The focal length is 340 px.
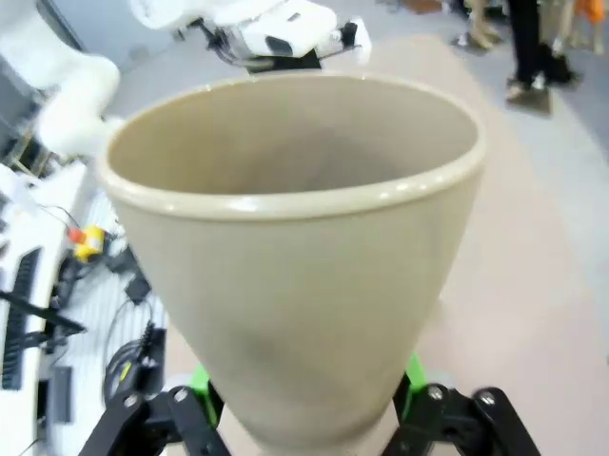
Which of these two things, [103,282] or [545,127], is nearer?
[103,282]

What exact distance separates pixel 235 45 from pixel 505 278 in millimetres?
412

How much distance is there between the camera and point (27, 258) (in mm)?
815

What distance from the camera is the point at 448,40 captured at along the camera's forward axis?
1965 millimetres

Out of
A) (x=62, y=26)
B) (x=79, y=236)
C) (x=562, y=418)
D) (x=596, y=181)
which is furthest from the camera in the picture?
(x=62, y=26)

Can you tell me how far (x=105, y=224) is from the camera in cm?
84.6

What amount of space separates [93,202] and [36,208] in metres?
0.195

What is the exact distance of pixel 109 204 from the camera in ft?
2.906

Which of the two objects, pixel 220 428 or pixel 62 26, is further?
pixel 62 26

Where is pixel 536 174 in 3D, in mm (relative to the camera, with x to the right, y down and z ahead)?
(344, -98, 432)

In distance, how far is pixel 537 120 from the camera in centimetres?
145.0

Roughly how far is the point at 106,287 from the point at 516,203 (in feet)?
2.877

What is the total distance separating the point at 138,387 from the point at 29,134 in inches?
102.26

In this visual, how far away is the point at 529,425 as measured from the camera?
291 mm

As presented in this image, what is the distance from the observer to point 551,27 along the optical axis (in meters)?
1.300

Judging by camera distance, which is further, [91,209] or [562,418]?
[91,209]

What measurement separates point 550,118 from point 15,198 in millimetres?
2260

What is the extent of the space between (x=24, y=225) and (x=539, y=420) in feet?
4.715

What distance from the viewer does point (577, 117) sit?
4.537ft

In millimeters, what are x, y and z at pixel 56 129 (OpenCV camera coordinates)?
(-470, -208, 508)

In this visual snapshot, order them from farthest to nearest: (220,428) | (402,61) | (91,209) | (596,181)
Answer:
(596,181)
(91,209)
(402,61)
(220,428)

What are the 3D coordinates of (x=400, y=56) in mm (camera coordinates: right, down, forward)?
(201, -394, 652)

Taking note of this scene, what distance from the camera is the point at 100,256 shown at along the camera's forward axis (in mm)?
767
